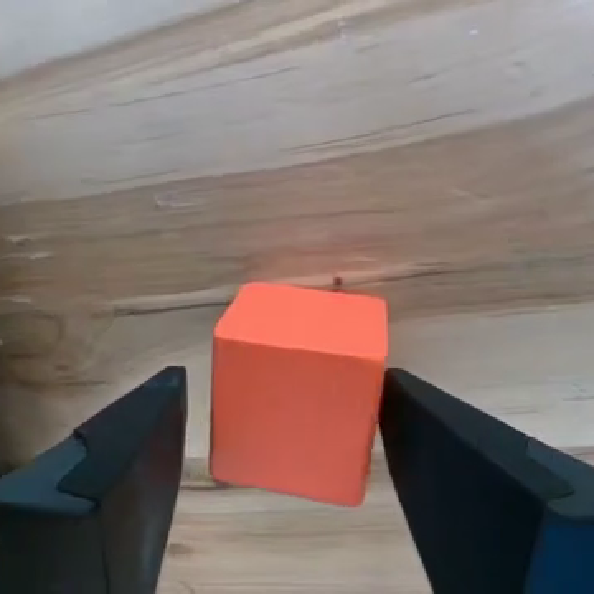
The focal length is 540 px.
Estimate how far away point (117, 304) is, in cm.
13.3
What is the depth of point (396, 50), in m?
0.098
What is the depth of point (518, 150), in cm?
9.9
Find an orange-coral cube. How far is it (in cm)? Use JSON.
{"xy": [299, 388], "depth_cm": 9.5}
